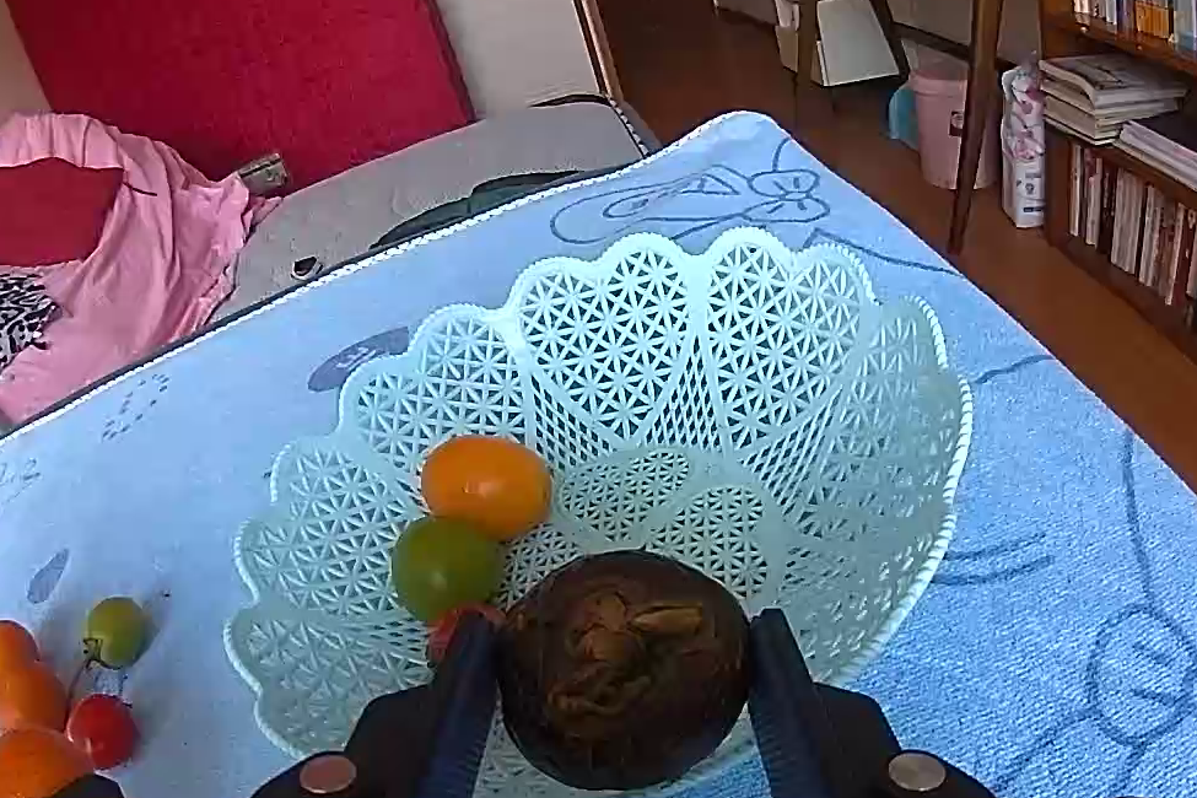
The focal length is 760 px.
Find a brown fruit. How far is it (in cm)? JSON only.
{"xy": [625, 670], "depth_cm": 10.4}
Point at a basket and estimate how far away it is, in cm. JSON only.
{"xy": [871, 425], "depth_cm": 21.0}
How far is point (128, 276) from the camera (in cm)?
135.4
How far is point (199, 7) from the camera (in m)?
2.29
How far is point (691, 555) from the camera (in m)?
0.23
